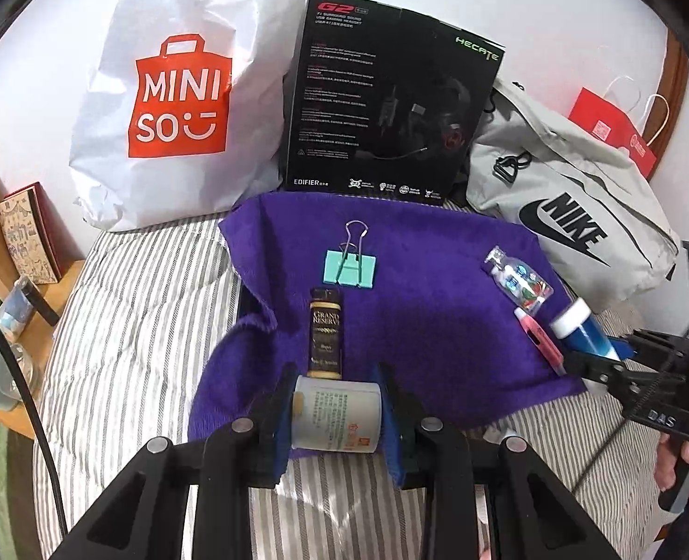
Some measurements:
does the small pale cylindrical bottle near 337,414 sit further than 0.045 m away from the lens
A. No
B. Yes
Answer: B
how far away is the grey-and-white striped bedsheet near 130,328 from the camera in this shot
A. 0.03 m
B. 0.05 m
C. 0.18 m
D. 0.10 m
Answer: C
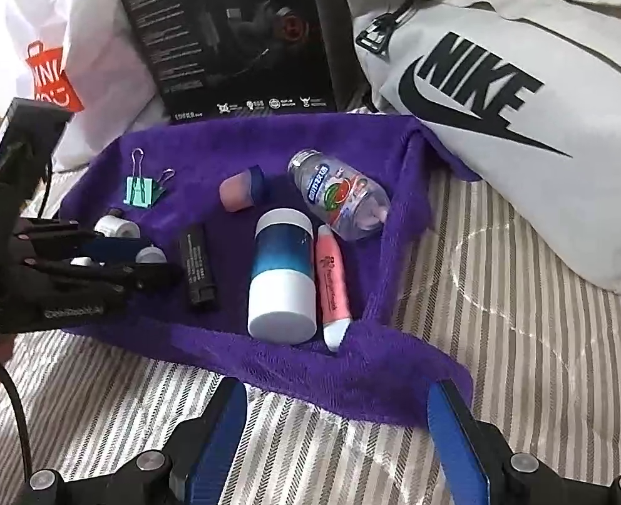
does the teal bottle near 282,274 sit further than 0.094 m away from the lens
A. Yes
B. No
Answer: A
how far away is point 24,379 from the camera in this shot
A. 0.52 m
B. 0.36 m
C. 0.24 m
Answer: C
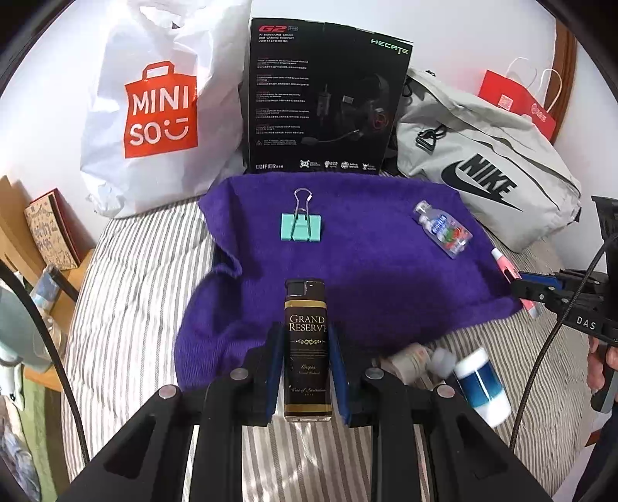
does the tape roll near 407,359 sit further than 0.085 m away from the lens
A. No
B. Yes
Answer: B
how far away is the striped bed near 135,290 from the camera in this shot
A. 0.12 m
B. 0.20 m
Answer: B
